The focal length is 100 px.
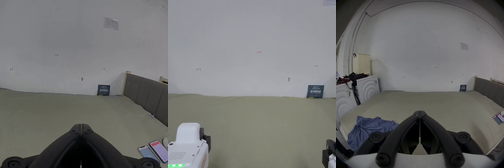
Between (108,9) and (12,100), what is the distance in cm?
158.2

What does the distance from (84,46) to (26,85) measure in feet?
3.017

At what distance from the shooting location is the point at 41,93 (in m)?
1.066

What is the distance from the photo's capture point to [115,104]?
946 millimetres

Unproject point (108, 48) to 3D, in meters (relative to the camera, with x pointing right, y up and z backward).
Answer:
(0.320, 0.461, -1.197)

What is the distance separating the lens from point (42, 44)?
1.082 meters

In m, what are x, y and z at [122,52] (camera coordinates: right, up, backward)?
(0.522, 0.434, -1.227)

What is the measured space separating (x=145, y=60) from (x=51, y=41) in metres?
1.371

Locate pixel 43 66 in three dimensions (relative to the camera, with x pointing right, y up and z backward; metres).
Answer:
(-0.503, 0.222, -1.143)

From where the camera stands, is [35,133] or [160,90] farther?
[160,90]

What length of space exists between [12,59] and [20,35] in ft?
1.090

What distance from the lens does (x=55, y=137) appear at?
453 mm

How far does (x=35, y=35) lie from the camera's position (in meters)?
1.042

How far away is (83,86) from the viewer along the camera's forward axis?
1268mm

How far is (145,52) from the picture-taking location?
1.265 m

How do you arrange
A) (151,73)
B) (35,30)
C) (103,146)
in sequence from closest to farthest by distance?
(103,146) → (35,30) → (151,73)

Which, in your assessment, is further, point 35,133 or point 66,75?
point 66,75

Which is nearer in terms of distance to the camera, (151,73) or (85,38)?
(85,38)

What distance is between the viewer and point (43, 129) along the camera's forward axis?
49.7 centimetres

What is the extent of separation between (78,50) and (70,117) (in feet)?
2.684

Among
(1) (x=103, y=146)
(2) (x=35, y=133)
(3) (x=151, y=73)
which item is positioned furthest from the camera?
(3) (x=151, y=73)

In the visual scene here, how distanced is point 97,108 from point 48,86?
0.701 metres

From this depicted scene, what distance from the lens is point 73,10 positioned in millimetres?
1025
